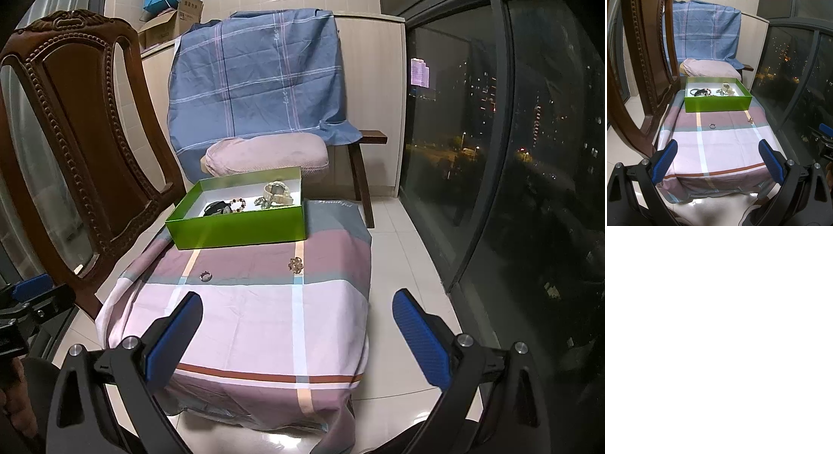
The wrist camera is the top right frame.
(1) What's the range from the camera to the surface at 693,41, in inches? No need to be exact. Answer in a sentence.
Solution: The surface at 693,41 lies at roughly 37 in from the camera.
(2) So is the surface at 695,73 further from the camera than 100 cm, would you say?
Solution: no
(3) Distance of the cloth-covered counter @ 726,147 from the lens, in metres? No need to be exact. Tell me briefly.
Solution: The cloth-covered counter @ 726,147 sits 0.32 m from the camera.
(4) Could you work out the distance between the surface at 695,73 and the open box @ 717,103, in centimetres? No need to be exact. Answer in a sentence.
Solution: The estimated distance from the open box @ 717,103 to the surface at 695,73 is 28 cm.
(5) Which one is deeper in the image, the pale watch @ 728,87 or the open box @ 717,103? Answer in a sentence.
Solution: In this photo, of the open box @ 717,103 and the pale watch @ 728,87, the more distant one is the pale watch.
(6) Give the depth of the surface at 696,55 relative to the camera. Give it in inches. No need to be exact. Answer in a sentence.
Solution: The surface at 696,55 appears at a camera distance of 39 in.
